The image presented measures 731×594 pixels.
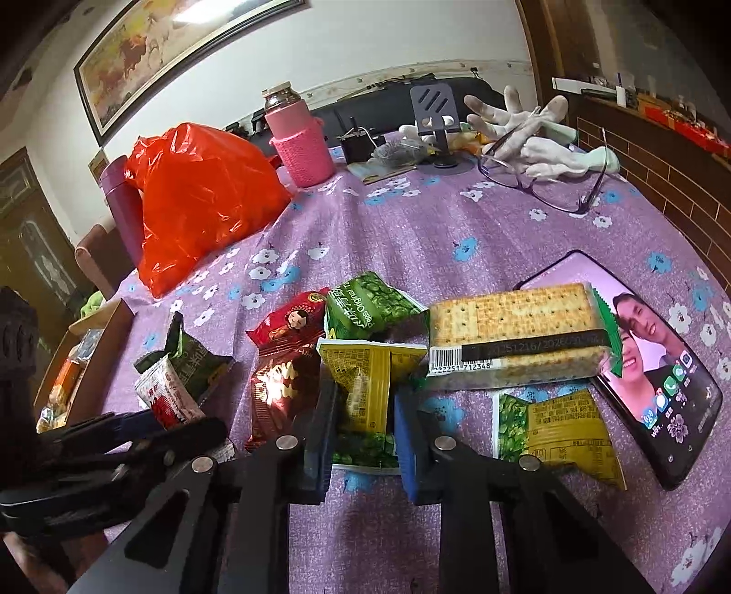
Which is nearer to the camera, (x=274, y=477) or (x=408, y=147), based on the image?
(x=274, y=477)

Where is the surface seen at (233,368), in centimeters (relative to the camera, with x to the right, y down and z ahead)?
(-9.3, 3.8, 18.7)

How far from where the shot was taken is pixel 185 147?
0.938ft

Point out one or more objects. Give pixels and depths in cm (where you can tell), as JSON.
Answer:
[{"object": "yellow-and-green pea snack packet", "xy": [366, 388], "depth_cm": 11.5}, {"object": "crackers", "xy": [515, 337], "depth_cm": 11.8}, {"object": "black smartphone", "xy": [662, 373]}]

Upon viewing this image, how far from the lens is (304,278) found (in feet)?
0.763

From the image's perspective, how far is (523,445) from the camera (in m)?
0.089

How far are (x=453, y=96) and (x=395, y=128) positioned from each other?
1.067 meters

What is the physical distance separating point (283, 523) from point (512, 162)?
1.254 ft

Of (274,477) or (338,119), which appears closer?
(274,477)

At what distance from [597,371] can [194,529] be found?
0.166m

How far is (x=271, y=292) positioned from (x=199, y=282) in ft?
0.461

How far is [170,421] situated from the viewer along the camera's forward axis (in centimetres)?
12.5

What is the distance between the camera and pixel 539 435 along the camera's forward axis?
8.6 cm

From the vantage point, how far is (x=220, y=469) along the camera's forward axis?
66mm

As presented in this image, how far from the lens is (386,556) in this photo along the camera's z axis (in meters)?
0.086

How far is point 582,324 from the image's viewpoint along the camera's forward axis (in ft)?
0.340

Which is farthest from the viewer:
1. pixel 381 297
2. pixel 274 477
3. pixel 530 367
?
pixel 381 297

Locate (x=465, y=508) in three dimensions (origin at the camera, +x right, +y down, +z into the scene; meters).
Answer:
(0.025, 0.045, 0.051)
